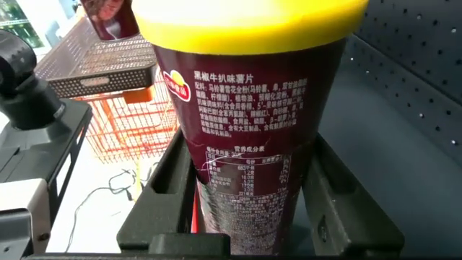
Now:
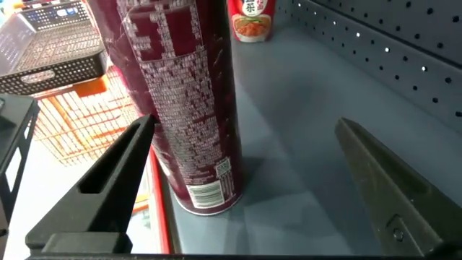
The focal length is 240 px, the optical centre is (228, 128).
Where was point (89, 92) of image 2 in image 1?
[135, 100]
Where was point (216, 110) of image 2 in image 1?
[278, 227]
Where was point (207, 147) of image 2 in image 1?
[259, 251]
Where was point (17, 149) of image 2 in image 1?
[69, 154]
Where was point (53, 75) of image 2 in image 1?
[108, 81]
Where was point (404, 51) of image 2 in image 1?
out of view
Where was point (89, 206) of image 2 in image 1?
on the gripper
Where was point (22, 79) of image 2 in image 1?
[81, 81]
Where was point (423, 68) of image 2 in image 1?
out of view
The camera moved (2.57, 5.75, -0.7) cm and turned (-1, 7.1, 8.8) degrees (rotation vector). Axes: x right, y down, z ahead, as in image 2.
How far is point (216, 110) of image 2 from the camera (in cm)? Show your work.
Match in image 1: (278, 227)
Lens distortion: small
Without the rotation = (278, 227) rotated by (1, -7.1, -8.8) degrees = (261, 214)
Shift in y = 214 − 110 = 104 px
Pixels from centre = 214 − 128 = 86 px
Depth = (focal length × move down − pixels from centre × move ahead) / shift = (240 × 5.75 − 86 × (-0.7)) / 104 = (1380 − (-60.2)) / 104 = 1440.2 / 104 = 13.8 cm
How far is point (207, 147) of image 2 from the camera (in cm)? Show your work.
Match in image 1: (259, 251)
Lens distortion: small
Without the rotation = (259, 251) rotated by (1, -7.1, -8.8) degrees = (247, 240)
Shift in y = 240 − 147 = 93 px
Pixels from centre = 240 − 128 = 112 px
Depth = (focal length × move down − pixels from centre × move ahead) / shift = (240 × 5.75 − 112 × (-0.7)) / 93 = (1380 − (-78.4)) / 93 = 1458.4 / 93 = 15.7 cm
